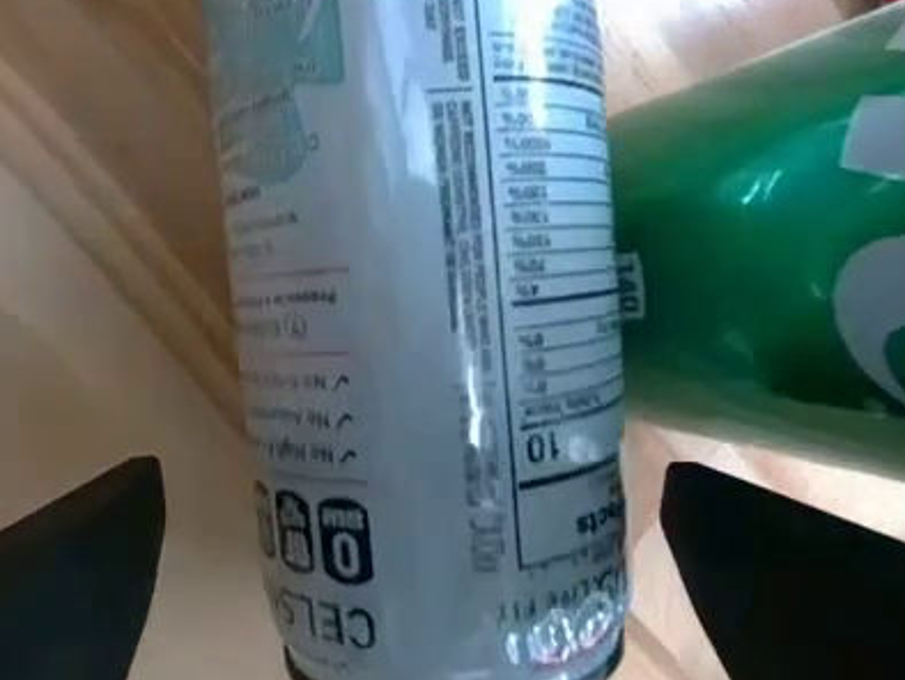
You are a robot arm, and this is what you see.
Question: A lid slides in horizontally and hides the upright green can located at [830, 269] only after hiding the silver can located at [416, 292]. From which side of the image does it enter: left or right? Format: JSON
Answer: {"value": "left"}

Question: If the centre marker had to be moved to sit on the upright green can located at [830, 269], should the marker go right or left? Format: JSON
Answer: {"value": "right"}

